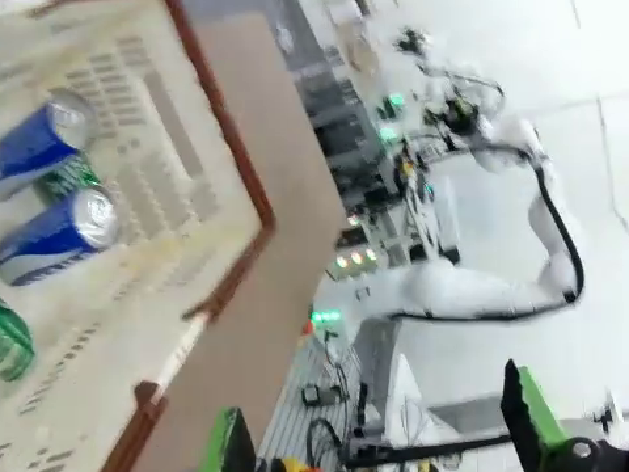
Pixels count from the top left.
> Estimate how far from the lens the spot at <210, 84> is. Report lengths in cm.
Close to 40.3 cm.
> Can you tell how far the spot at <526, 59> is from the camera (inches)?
The camera is 147.8 in from the spot at <526, 59>.
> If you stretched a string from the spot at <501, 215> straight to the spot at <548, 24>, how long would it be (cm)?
178.7 cm or so.
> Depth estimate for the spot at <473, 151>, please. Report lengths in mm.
About 1226 mm from the camera.
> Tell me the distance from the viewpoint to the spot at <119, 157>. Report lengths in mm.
It's about 459 mm away.
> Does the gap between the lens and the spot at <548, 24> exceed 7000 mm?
no
